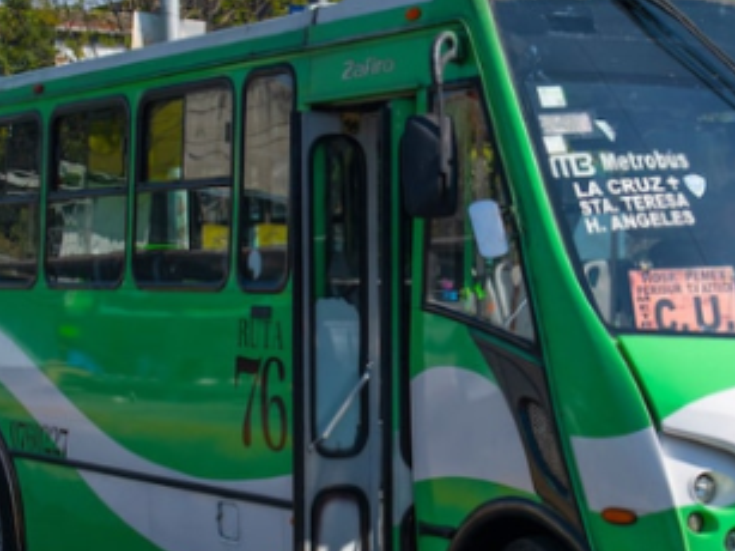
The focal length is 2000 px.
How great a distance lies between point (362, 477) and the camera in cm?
739

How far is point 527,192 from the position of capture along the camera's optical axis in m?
6.34

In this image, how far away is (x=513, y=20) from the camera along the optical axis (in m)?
6.64

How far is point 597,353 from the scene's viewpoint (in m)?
5.97

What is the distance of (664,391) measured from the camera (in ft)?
19.1

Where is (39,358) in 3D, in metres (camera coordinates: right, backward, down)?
(-1.62, -9.90, 0.41)

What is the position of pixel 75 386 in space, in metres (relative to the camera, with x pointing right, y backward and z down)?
(-1.39, -9.52, 0.53)

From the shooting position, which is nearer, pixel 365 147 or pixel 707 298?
pixel 707 298

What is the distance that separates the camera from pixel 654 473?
569 cm

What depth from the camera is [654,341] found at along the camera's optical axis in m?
6.00

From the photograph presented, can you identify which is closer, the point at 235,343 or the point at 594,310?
the point at 594,310

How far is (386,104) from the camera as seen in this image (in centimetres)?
729

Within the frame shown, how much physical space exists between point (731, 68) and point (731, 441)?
156cm

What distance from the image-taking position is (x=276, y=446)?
7.74m

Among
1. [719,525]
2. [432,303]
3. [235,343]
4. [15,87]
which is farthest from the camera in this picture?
[15,87]

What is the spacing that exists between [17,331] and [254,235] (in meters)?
2.55

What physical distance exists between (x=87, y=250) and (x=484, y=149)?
11.1 feet

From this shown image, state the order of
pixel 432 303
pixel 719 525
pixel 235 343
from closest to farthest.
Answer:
pixel 719 525 < pixel 432 303 < pixel 235 343

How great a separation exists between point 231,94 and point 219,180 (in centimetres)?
36

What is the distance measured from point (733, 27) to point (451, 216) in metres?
1.17

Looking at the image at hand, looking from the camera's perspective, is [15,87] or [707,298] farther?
[15,87]

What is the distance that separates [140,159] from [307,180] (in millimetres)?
1655

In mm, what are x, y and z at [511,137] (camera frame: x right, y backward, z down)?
(462, -6432, -442)
